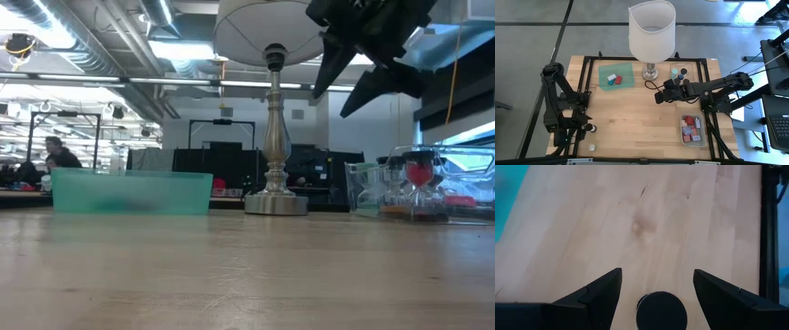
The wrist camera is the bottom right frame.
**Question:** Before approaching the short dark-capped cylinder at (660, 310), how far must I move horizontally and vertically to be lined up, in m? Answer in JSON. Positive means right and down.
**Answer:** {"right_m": 0.01, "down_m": 0.04}

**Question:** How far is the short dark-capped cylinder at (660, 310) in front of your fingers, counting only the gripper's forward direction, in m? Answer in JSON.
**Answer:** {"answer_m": 0.01}

